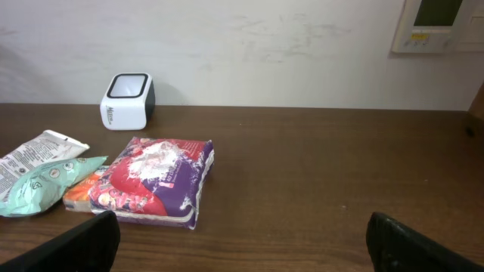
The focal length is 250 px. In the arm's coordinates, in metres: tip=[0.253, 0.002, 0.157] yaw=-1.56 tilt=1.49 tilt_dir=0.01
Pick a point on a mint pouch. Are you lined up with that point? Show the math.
Mint pouch: at (39, 188)
Where the gripper would land if it went straight down: below the image
Gap right in the image ≈ -0.238 m
Gap up in the image ≈ 0.154 m
Image right, in the arm's axes = (cos(yaw), sin(yaw)) = (cos(-1.56), sin(-1.56)) = (0.011, -1.000)
Image up, in the arm's axes = (-sin(yaw), cos(yaw)) = (1.000, 0.011)
Move = gap right × image right + gap up × image up = -0.238 × (0.011, -1.000) + 0.154 × (1.000, 0.011) = (0.151, 0.240) m
New position = tip + move = (0.253, 0.002) + (0.151, 0.240) = (0.404, 0.242) m
Distance to move = √(0.151² + 0.240²) = 0.284 m
Lined up (within 0.02 m)? 0.284 ≥ 0.02, so no
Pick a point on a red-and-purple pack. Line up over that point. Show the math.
Red-and-purple pack: at (147, 188)
Where the gripper would land if it went straight down: below the image
Gap right in the image ≈ -0.104 m
Gap up in the image ≈ 0.143 m
Image right, in the arm's axes = (cos(yaw), sin(yaw)) = (cos(-1.56), sin(-1.56)) = (0.011, -1.000)
Image up, in the arm's axes = (-sin(yaw), cos(yaw)) = (1.000, 0.011)
Move = gap right × image right + gap up × image up = -0.104 × (0.011, -1.000) + 0.143 × (1.000, 0.011) = (0.142, 0.106) m
New position = tip + move = (0.253, 0.002) + (0.142, 0.106) = (0.395, 0.108) m
Distance to move = √(0.142² + 0.106²) = 0.177 m
Lined up before moving (within 0.02 m)? 0.177 ≥ 0.02, so no
